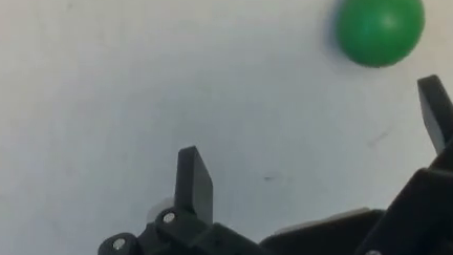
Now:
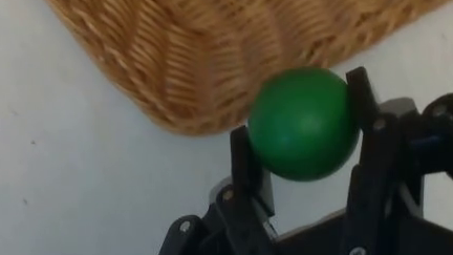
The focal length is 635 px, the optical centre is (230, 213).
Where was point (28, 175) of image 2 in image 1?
out of view
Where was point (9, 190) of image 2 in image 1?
out of view
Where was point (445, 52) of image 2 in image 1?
out of view
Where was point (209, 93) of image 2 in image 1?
out of view
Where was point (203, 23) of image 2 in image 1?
out of view
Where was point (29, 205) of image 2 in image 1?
out of view
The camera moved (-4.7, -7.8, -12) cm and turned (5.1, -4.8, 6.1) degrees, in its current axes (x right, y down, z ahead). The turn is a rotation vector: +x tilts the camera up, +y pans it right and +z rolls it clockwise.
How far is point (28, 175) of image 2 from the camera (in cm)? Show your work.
Same point in image 1: out of view, so can't triangulate
Depth: about 44.4 cm
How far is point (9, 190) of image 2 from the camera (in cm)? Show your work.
Same point in image 1: out of view, so can't triangulate
Depth: about 45.1 cm
